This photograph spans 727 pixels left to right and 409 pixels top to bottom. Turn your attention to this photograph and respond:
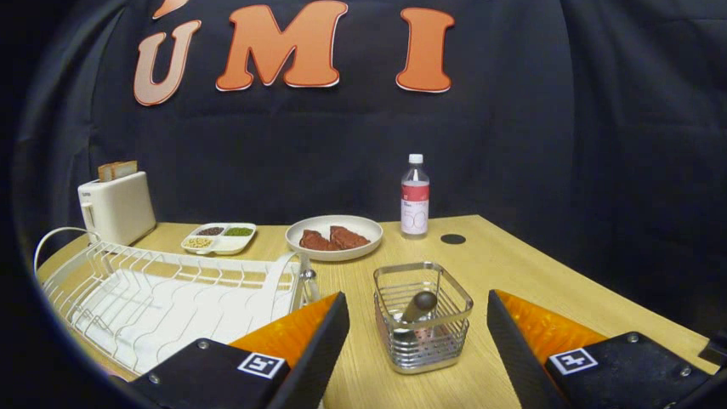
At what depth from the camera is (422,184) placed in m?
0.546

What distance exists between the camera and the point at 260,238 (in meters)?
0.599

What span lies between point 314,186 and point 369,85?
0.331 metres

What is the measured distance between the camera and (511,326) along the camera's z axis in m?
0.100

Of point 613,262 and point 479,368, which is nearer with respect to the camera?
point 479,368

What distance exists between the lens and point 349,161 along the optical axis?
0.703 meters

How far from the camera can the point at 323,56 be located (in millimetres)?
628

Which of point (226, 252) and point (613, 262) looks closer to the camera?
point (226, 252)

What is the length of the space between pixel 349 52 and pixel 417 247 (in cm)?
57.8

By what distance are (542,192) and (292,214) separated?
2.382 ft

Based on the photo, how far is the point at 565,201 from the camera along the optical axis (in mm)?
691

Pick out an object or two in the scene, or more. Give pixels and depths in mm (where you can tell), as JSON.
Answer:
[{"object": "divided tray", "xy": [219, 237], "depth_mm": 540}, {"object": "plate", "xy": [334, 237], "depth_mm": 566}, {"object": "white rack", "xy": [153, 297]}, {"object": "toaster", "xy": [115, 207]}, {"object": "bottle", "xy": [415, 195], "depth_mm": 549}, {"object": "table", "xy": [510, 267], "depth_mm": 389}]

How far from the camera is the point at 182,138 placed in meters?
0.658

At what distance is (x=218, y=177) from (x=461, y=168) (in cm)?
67.3

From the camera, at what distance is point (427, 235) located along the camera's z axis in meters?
0.593

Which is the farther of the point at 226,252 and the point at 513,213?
the point at 513,213

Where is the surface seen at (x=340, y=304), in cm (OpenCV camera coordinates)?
(-1.4, 6.2, 14.3)

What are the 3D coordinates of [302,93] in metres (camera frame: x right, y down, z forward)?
(-0.168, -0.320, 0.652)
